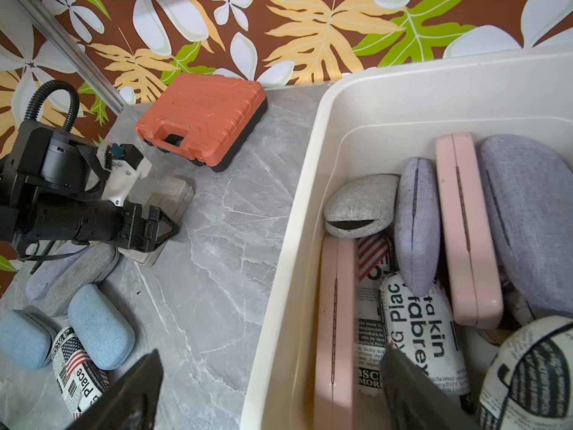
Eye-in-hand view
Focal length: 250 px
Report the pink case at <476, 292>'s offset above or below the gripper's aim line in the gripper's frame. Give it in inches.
down 1.5

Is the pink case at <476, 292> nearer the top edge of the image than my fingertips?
yes

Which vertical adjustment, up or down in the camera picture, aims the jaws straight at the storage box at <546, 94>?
up

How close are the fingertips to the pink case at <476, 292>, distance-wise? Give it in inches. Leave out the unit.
7.1

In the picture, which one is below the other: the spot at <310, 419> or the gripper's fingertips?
the spot at <310, 419>

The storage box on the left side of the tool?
no

